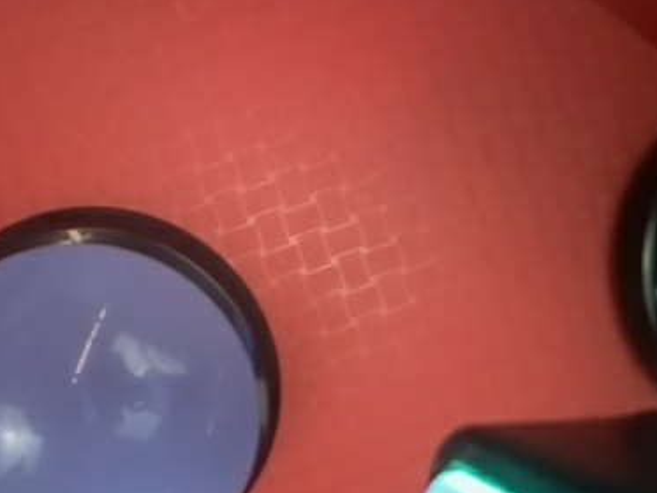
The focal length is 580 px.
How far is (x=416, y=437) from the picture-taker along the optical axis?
160 mm

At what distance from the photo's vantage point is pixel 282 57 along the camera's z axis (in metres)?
0.15

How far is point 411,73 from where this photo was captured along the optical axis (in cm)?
16.3

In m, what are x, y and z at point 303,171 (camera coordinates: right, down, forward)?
(-0.006, -0.019, 0.154)

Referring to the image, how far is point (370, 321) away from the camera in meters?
0.16

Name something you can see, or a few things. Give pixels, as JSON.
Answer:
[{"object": "purple button", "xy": [85, 393]}]

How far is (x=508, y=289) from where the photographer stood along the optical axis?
16.9 centimetres

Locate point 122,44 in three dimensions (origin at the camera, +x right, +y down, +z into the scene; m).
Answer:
(-0.050, -0.051, 0.143)

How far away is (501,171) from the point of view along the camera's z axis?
0.554ft

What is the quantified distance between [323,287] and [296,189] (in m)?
0.03

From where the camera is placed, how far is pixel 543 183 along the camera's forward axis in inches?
6.78

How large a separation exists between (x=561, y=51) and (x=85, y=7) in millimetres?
128

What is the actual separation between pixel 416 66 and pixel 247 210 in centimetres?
5.9

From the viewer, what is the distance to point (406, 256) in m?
0.16

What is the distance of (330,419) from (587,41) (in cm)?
12.7
